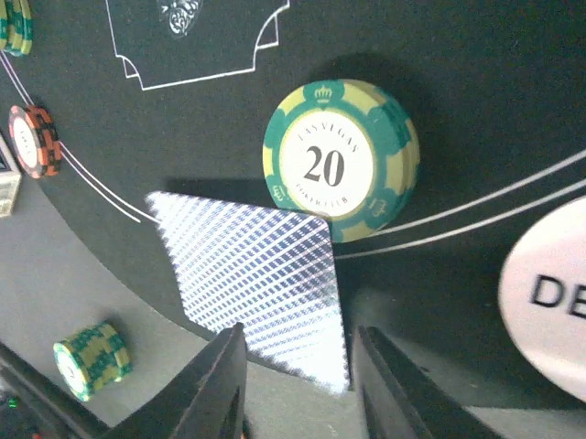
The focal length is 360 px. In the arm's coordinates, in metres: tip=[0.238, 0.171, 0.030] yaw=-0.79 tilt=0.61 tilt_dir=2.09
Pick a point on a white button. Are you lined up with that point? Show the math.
White button: at (549, 303)
Spot straight below the gripper: (331, 316)
Offset right in the picture ≈ 0.051 m
Offset up in the picture ≈ 0.021 m
Picture right, in the arm's axes = (cos(yaw), sin(yaw)) = (cos(-0.79), sin(-0.79)) = (0.704, -0.710)
Picture up, in the arm's axes = (-sin(yaw), cos(yaw)) = (0.710, 0.704)
Move = offset right × picture right + offset up × picture up = 0.051 × (0.704, -0.710) + 0.021 × (0.710, 0.704) = (0.051, -0.021) m
New position = tip + move = (0.238, 0.171) + (0.051, -0.021) = (0.289, 0.150) m
Length of the move = √(0.051² + (-0.021)²) = 0.055 m
Lined up (within 0.02 m)? 0.055 ≥ 0.02, so no
